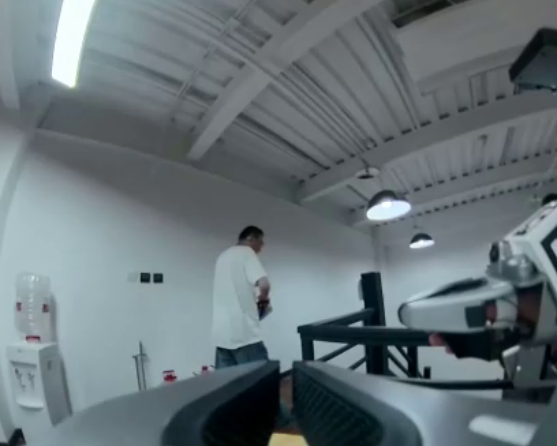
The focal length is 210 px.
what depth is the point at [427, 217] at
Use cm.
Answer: about 471.6cm
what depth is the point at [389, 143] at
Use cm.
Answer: about 229.8cm
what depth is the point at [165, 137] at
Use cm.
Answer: about 193.7cm
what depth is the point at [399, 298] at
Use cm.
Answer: about 462.7cm
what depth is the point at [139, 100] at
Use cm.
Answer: about 158.1cm
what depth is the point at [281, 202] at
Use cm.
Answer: about 298.2cm
